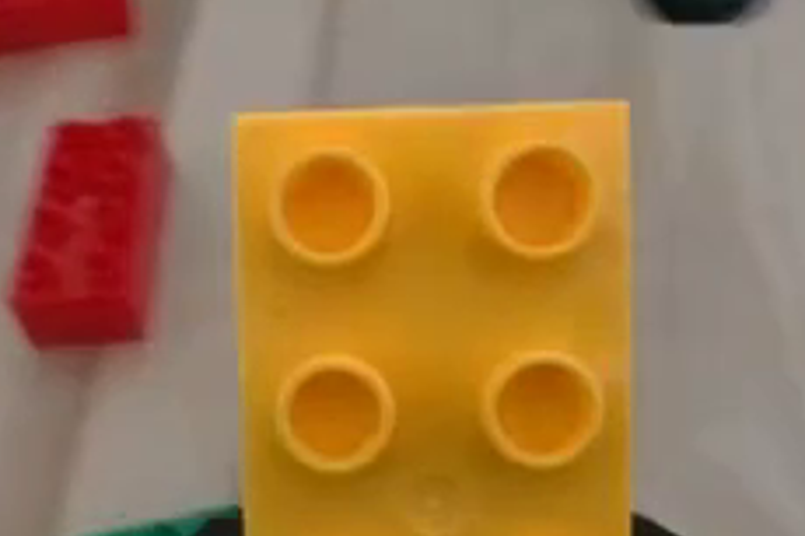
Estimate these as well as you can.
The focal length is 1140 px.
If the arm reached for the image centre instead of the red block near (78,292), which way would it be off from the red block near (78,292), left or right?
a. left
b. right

b.

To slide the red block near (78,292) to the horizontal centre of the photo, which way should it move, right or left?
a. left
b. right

b.

